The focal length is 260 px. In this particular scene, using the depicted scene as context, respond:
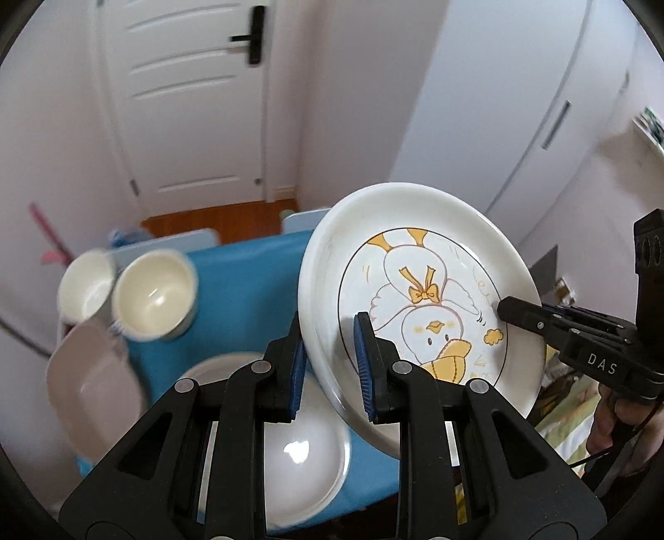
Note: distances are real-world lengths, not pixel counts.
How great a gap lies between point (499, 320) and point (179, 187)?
1.479 meters

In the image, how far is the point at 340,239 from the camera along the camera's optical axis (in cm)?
13.9

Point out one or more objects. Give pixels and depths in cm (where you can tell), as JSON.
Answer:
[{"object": "beige square dish", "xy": [89, 382]}, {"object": "white duck-print plate", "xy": [419, 291], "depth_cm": 15.0}, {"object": "blue table", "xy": [249, 287], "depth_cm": 38.3}, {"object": "white door", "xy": [195, 104], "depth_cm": 84.5}, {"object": "plain white plate", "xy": [299, 453], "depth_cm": 25.6}]

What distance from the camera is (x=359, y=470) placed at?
256 mm

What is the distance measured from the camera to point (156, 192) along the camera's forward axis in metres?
1.138

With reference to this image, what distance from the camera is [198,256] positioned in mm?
383

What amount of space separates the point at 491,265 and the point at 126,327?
0.408 meters

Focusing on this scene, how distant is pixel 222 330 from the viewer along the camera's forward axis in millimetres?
337

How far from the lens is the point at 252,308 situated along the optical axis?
0.367 metres

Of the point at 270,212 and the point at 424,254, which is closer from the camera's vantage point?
the point at 424,254

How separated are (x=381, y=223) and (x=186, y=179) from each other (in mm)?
1354

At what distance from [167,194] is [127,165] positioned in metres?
0.312

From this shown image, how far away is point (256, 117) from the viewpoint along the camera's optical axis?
3.196ft

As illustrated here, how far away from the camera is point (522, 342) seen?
140 millimetres

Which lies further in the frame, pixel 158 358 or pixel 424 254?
pixel 158 358

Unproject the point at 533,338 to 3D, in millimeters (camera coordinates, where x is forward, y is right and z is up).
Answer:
(135, 143, -50)

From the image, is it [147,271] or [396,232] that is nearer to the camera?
[396,232]

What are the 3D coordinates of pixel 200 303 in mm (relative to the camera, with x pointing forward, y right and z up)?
(350, -203, -52)
